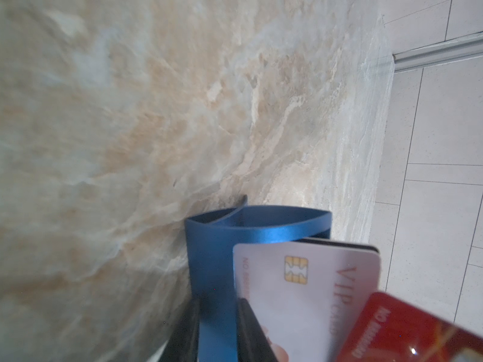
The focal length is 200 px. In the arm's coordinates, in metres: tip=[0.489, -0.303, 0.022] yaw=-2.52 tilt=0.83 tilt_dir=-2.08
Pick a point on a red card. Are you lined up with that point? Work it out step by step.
Red card: at (406, 329)
Going straight down, the gripper lands at: (214, 308)
Gap right in the image ≈ 0.032 m
Gap up in the image ≈ 0.008 m, ignoring height (the point only appears below the landing spot because of the viewpoint)
Image right, in the arm's axes = (cos(yaw), sin(yaw)) = (cos(-2.52), sin(-2.52)) = (-0.813, -0.582)
Image up, in the arm's axes = (-sin(yaw), cos(yaw)) = (0.582, -0.813)
Move = gap right * image right + gap up * image up = 0.032 * (-0.813, -0.582) + 0.008 * (0.582, -0.813) = (-0.021, -0.025) m
Target = tip + move = (0.489, -0.303) + (-0.021, -0.025) = (0.468, -0.328) m
Length of the move = sqrt((-0.021)^2 + (-0.025)^2) = 0.033 m
Lined up (within 0.02 m)? 0.033 >= 0.02, so no
